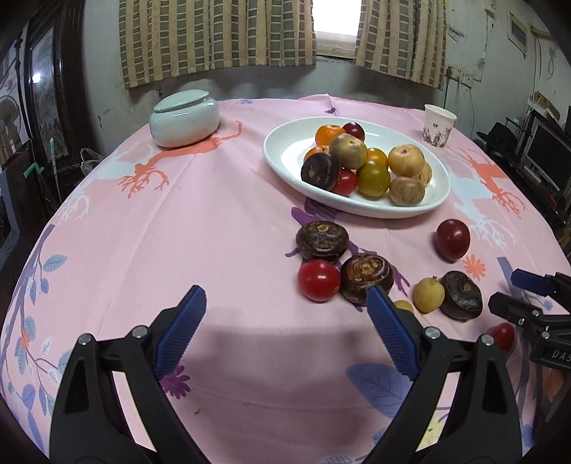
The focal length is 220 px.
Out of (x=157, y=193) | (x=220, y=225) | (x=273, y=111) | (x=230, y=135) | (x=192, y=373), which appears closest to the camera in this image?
(x=192, y=373)

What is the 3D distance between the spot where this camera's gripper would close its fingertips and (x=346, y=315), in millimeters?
55

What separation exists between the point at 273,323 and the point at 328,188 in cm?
12.9

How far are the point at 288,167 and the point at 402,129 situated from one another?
1.049 feet

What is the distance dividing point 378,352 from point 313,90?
103.5cm

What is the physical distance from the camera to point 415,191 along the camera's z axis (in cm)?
19.3

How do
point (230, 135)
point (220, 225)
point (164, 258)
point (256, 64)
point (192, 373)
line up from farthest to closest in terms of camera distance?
point (256, 64) > point (230, 135) > point (220, 225) > point (164, 258) > point (192, 373)

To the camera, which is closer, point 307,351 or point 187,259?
point 307,351

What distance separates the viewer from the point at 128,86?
696 mm

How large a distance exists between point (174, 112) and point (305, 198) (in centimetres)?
26.9

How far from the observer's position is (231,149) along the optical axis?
311 millimetres

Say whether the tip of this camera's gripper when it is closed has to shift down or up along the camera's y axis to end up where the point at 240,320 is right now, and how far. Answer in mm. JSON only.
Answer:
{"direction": "down", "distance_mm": 32}

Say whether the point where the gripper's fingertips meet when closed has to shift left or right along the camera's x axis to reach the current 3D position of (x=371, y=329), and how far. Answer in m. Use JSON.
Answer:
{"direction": "right", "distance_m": 0.062}

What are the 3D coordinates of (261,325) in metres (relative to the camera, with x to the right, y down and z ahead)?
(-0.016, 0.068, 0.141)

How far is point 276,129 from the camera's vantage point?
11.75 inches

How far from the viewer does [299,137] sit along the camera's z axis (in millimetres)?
319

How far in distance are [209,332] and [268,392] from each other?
0.058 metres

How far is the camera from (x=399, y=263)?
0.175 metres

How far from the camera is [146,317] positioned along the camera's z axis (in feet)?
0.445

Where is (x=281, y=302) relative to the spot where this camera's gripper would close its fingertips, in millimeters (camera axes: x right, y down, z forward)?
(-2, 21, 23)

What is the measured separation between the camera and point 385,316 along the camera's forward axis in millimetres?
87

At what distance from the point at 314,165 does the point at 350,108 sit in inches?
14.50

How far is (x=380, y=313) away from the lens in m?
0.093

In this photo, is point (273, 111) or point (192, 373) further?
point (273, 111)

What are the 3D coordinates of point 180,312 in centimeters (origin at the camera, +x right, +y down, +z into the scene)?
(-4.7, 3.8, 8.4)

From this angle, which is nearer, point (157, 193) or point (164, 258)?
point (164, 258)

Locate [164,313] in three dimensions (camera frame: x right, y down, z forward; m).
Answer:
(-0.054, 0.039, 0.081)
